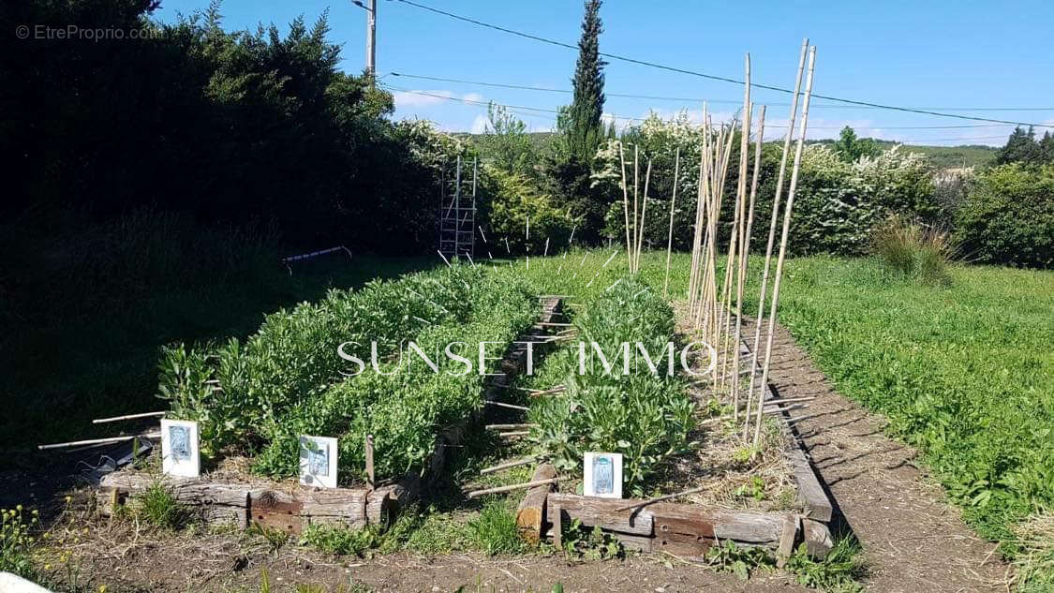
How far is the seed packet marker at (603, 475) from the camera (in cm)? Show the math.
Opposite edges: (603, 452), (603, 498)
Actual size across the line of sight ≈ 22.3 cm
Size in pixels = 498 - 452 = 46 px
Focal length ≈ 780 px
Distance = focal length × actual size / size in pixels = 780 × 22.3 / 46 = 378.1 cm
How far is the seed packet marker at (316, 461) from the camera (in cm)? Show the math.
Opposite edges: (319, 436), (319, 487)
Actual size across the line of sight ≈ 25.4 cm
Size in pixels = 487 - 436 = 51 px
Distance = focal length × actual size / size in pixels = 780 × 25.4 / 51 = 388.5 cm
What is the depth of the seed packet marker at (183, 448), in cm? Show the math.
Opposite edges: (180, 419), (181, 478)
Actual size across the line of sight ≈ 30.0 cm
Size in pixels = √((181 - 180)² + (478 - 419)²) = 59 px
Distance = focal length × actual size / size in pixels = 780 × 30.0 / 59 = 396.6 cm
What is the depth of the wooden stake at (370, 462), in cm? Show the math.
Opposite edges: (369, 434), (370, 488)
Actual size across the line of sight ≈ 26.6 cm
Size in pixels = √((370 - 369)² + (488 - 434)²) = 54 px
Distance = focal length × actual size / size in pixels = 780 × 26.6 / 54 = 384.2 cm
